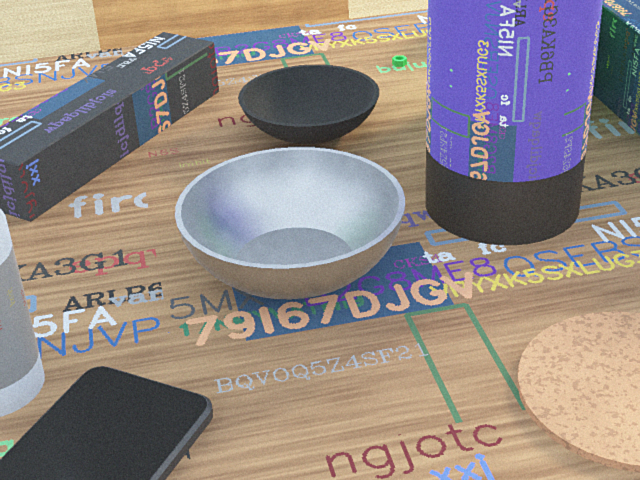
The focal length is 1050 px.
### Please compute the straight-line distance between the spot at (380,275) and the bowl located at (291,220). Report lengths in m.
0.067

### Quick one: depth of the box located at (101,121), in m?
0.640

### Depth to the bowl located at (291,220), please. Report lengths in m.
0.586

### Tell me: the spot at (539,319) or the spot at (599,103), which is nearer the camera?
spot at (539,319)

### Check: the spot at (380,275) nearer than 0.2 metres to camera?
no

### How far is the spot at (613,68) away from the box located at (101,121), in m?
0.329

### What is the direct line distance between the spot at (539,319) and the spot at (599,103), in m?
0.245

### Which is farther away in this picture, the spot at (613,68) or the spot at (576,54)?
spot at (613,68)

